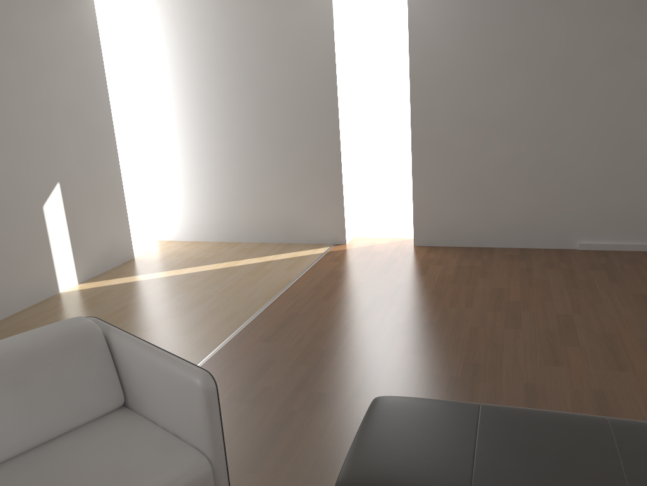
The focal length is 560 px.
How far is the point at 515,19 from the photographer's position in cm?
479

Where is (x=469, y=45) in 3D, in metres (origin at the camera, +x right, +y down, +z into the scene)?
(1.29, -1.75, 4.95)

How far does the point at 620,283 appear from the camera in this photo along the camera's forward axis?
4.21 m

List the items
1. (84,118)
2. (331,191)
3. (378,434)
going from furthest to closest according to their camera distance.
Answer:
(331,191) > (84,118) > (378,434)

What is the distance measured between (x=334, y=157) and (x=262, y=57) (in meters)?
1.22

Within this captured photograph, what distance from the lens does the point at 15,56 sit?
4.40 meters

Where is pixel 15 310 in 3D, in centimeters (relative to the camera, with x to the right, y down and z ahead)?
(-245, 53, 445)

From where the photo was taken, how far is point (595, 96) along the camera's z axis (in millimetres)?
4752

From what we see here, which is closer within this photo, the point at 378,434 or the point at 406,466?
the point at 406,466

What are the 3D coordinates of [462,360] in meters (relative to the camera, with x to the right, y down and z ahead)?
(0.79, 0.67, 3.19)

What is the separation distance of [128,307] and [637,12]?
4692 mm

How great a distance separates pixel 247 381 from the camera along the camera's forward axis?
312 centimetres

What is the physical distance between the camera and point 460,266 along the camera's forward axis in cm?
485

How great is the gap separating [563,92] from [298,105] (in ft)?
7.99

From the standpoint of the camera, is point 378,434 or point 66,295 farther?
point 66,295

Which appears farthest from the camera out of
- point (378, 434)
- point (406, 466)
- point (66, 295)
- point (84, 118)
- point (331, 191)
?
point (331, 191)

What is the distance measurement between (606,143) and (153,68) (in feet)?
14.8

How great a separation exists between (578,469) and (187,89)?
5.29 metres

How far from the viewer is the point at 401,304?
4.10 meters

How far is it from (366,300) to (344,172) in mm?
1884

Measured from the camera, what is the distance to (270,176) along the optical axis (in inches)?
232

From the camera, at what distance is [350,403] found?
283cm

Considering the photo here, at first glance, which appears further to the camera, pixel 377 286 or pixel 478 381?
pixel 377 286
